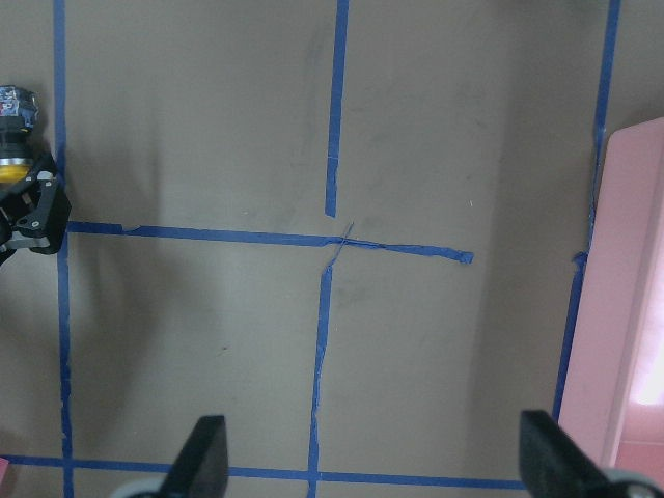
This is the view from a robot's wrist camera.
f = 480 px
Q: Along the viewing direction, how far away is the point at column 612, row 288 in centimetres? Number only.
A: 39.9
Q: Estimate the camera's range to the point at column 436, row 383. (in centimetres) Number only.
A: 46.7
Q: Checking: how far is the point at column 253, row 445 from my camera right now in centimetres? Number only.
A: 47.4
Q: Give an estimate of the distance between the point at column 612, row 288 and the point at column 123, row 252. (in centimetres) Number only.
A: 42.6
Q: Need depth of the point at column 234, row 78 from the camera. (in centimetres) Number only.
A: 41.6
